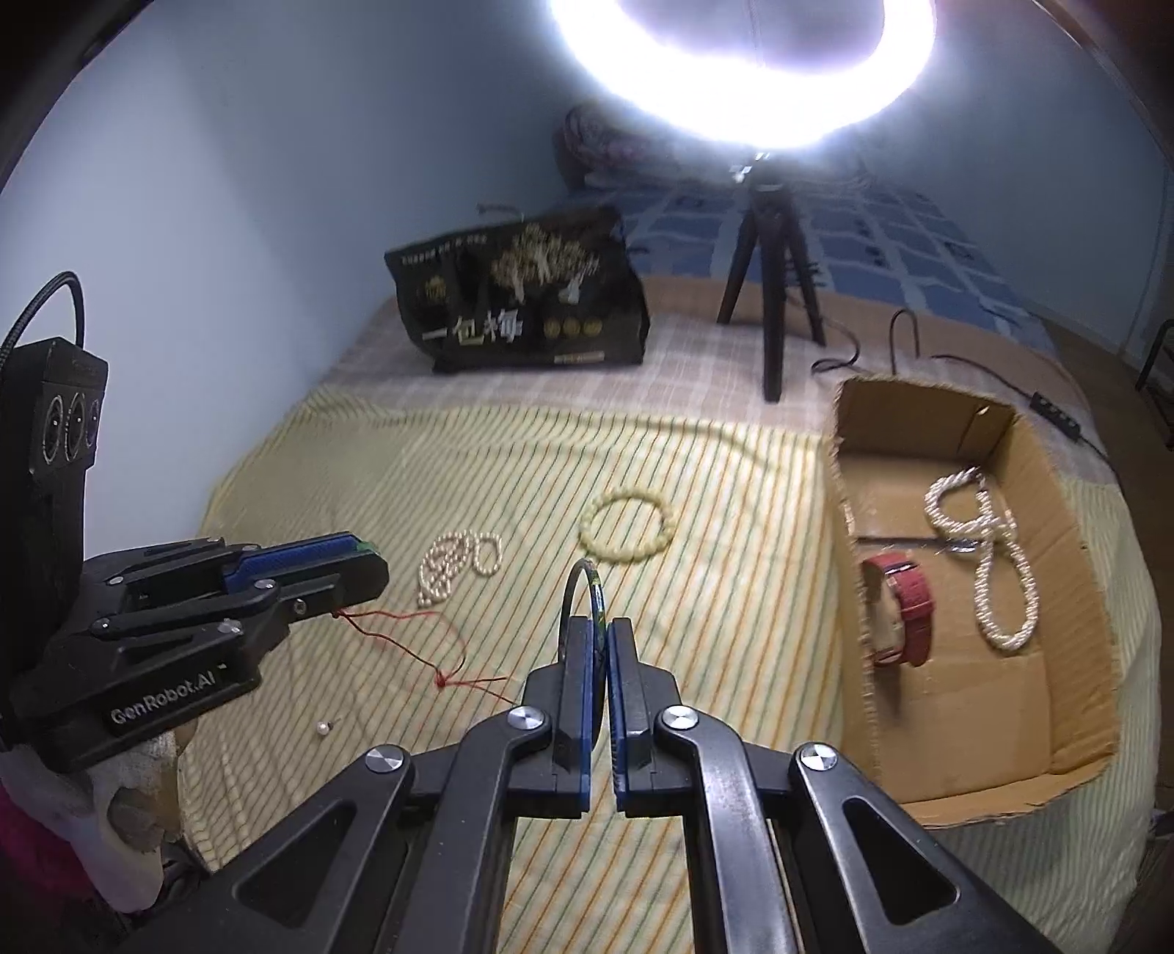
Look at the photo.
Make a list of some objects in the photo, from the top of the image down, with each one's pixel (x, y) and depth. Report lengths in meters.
1. black tripod: [770, 221], 0.277 m
2. black printed bag: [563, 288], 0.358 m
3. pearl necklace: [451, 552], 0.303 m
4. red strap watch: [900, 601], 0.168 m

